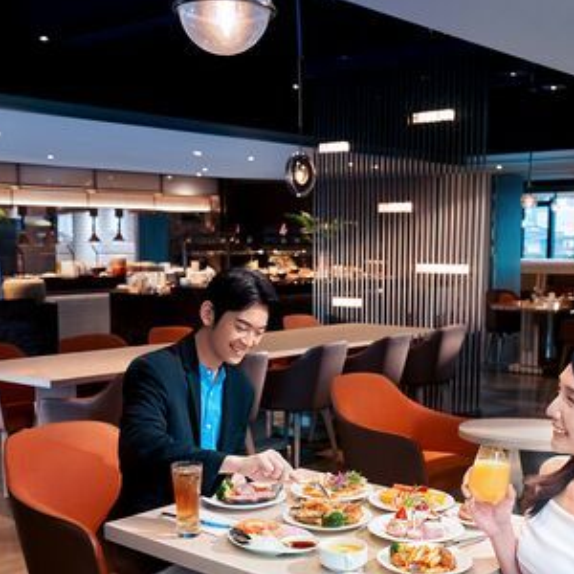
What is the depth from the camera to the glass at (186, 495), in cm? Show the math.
Edges: (186, 462), (186, 538)
Physical span across the line of sight ≈ 17.1 cm
Span in the image = 538 − 462 = 76 px
Focal length ≈ 890 px
Depth = focal length × physical span ÷ span in the image = 890 × 17.1 ÷ 76 = 200.3 cm
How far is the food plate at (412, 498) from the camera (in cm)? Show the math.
Edges: (367, 498), (455, 500)
Physical span across the line of sight ≈ 22.7 cm
Span in the image = √((455 − 367)² + (500 − 498)²) = 88 px
Depth = focal length × physical span ÷ span in the image = 890 × 22.7 ÷ 88 = 229.6 cm
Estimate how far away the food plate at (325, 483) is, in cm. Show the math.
Edges: (290, 487), (370, 487)
Physical span across the line of sight ≈ 20.8 cm
Span in the image = 370 − 290 = 80 px
Depth = focal length × physical span ÷ span in the image = 890 × 20.8 ÷ 80 = 231.4 cm
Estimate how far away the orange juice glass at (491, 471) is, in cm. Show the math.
Edges: (488, 446), (488, 504)
Physical span across the line of sight ≈ 10.8 cm
Span in the image = 504 − 446 = 58 px
Depth = focal length × physical span ÷ span in the image = 890 × 10.8 ÷ 58 = 165.7 cm
